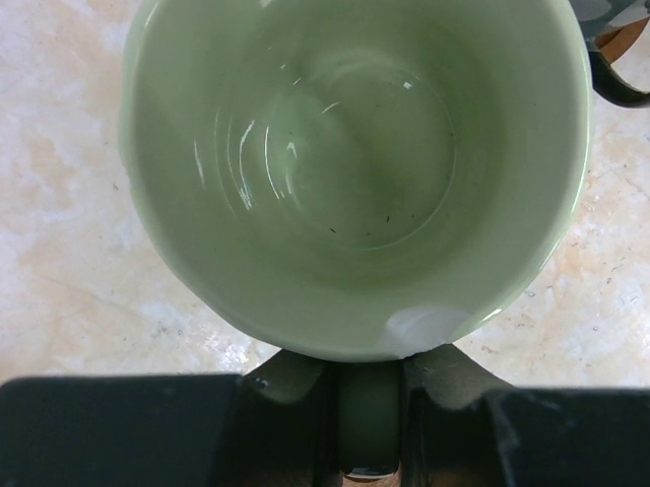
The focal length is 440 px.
Question: Tell me how far into the scene the point at x=566, y=115 sits, measured from the camera. Measure in inches.
Answer: The point at x=566, y=115 sits about 3.1 inches away.

Question: Is the point at x=446, y=289 further away from the camera than the point at x=44, y=151? Return a boolean.
Answer: false

Question: Depth estimate for the point at x=35, y=227, please. Measure in inches.
Answer: 9.2 inches from the camera.

Question: which is deeper the point at x=250, y=237 or the point at x=38, y=244
Answer: The point at x=38, y=244 is farther.

Question: The point at x=8, y=293 — depth? Measure in inches.
Answer: It's roughly 9.4 inches from the lens.

Question: need distance the point at x=566, y=115 to the point at x=250, y=237
Measure in inches.
Answer: About 3.1 inches apart.

Question: So how far is the point at x=8, y=293 from the point at x=38, y=244? Measure in inches.
Answer: Close to 1.2 inches.

Question: what is distance between the point at x=446, y=289 and the point at x=44, y=151
Measure in inches.
Answer: About 8.6 inches.

